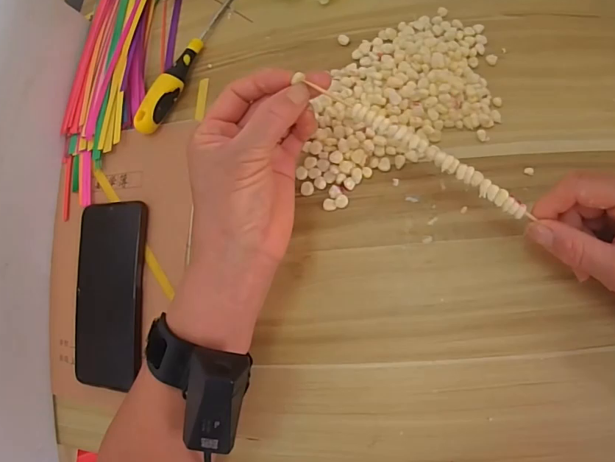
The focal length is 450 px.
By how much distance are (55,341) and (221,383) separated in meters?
0.257

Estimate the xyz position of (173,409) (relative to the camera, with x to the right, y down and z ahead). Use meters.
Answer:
(-0.090, 0.114, 0.271)

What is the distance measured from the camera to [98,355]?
35.8cm

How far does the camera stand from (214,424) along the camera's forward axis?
237mm

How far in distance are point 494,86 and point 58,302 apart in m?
0.424

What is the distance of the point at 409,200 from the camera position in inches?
12.34

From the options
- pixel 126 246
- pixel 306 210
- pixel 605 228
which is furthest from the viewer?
pixel 126 246

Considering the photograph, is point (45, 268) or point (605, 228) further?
point (45, 268)

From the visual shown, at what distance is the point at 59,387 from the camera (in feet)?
1.240

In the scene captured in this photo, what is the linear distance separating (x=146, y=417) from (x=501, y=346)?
24.5 centimetres

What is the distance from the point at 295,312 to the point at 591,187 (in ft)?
0.708

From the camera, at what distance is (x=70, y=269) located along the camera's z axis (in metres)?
0.382

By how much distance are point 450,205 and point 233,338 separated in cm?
17.1

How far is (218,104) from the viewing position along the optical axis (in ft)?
0.932

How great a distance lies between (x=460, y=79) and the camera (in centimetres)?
30.2

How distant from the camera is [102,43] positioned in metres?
0.417

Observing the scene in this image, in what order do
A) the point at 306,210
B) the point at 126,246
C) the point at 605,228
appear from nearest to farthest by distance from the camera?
the point at 605,228 → the point at 306,210 → the point at 126,246

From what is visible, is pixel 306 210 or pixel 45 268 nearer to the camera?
pixel 306 210

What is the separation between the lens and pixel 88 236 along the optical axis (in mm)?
381

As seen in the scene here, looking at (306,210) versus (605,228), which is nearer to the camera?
(605,228)

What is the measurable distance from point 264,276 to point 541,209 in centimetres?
17.2

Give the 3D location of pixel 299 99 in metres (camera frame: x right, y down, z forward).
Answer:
(-0.006, -0.079, 0.262)

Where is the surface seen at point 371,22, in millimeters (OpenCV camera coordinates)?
(49, -174, 345)
